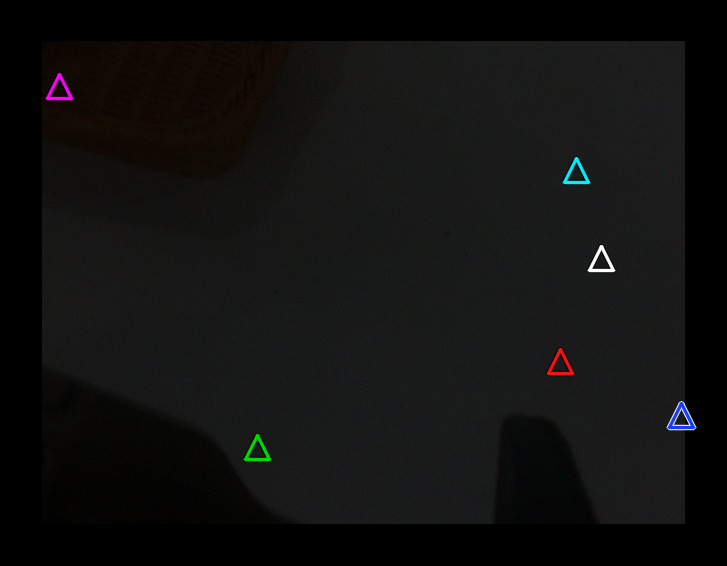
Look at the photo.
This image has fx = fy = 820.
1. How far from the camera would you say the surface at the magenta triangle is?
It's 19.4 in away.
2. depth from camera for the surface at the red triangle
17.1 in or so.
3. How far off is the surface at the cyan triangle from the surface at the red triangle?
My estimate is 4.7 in.
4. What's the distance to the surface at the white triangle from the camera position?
Roughly 18.1 in from the viewpoint.
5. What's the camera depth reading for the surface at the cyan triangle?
Approximately 19.0 in.
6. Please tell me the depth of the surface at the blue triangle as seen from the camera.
It's about 16.6 in away.
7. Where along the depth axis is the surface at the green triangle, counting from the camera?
16.3 in or so.
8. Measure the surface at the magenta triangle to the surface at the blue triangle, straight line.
Just about 15.5 in.
